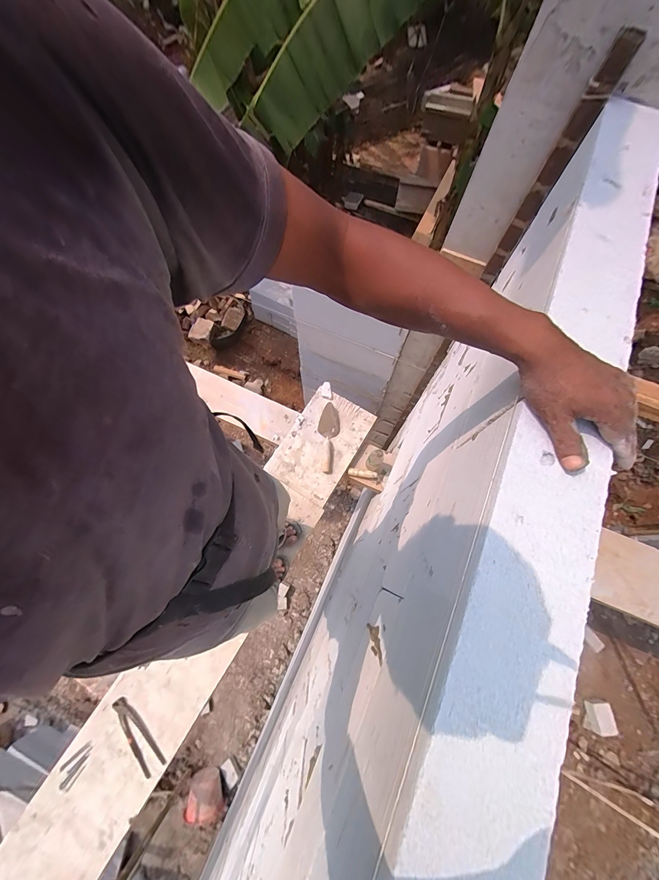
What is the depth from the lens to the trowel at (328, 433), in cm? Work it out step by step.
Edges: (328, 402), (328, 475)
Actual size parallel to the image plane ≈ 33.4 cm
Size in the image = 475 - 402 = 73 px
Focal length ≈ 330 px
Depth = focal length × actual size / size in the image = 330 × 33.4 / 73 = 151.0 cm
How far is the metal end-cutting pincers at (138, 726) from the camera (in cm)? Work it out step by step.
Edges: (112, 703), (152, 775)
Actual size parallel to the image plane ≈ 27.0 cm
Size in the image = √((152 - 112)² + (775 - 703)²) = 82 px
Depth = focal length × actual size / size in the image = 330 × 27.0 / 82 = 108.7 cm
